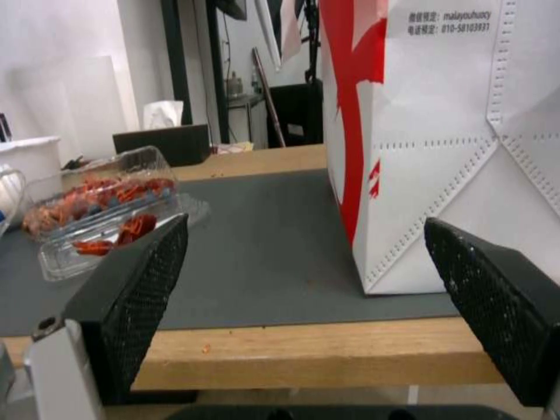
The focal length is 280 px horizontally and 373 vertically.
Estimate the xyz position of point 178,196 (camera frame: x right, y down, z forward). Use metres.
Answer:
(-0.182, -0.017, 0.497)

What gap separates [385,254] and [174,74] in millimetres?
916

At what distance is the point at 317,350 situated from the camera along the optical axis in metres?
0.221

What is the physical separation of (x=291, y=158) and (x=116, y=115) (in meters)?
0.526

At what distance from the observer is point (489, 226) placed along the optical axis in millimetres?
229

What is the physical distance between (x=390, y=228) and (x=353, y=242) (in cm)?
4.8

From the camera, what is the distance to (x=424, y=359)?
0.681 feet

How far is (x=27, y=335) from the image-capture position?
0.840ft

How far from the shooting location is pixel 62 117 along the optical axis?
866 millimetres

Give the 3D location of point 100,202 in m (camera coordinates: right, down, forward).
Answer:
(-0.293, -0.009, 0.454)

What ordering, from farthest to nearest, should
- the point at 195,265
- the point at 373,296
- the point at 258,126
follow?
1. the point at 258,126
2. the point at 195,265
3. the point at 373,296

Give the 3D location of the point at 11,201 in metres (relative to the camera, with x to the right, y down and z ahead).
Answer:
(-0.441, -0.010, 0.458)

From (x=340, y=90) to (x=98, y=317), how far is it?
0.842 feet

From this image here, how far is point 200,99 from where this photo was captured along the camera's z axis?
120.5 centimetres

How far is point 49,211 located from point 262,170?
0.398 meters

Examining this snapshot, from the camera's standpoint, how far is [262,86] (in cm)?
262.4

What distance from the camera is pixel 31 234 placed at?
0.437 metres

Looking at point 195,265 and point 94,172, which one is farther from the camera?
point 94,172

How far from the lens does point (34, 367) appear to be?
2.52 inches

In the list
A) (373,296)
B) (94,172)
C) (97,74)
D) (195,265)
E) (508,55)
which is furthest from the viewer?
(97,74)

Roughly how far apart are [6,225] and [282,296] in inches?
16.57

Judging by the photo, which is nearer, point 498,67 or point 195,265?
point 498,67

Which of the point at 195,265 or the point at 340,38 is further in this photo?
the point at 195,265
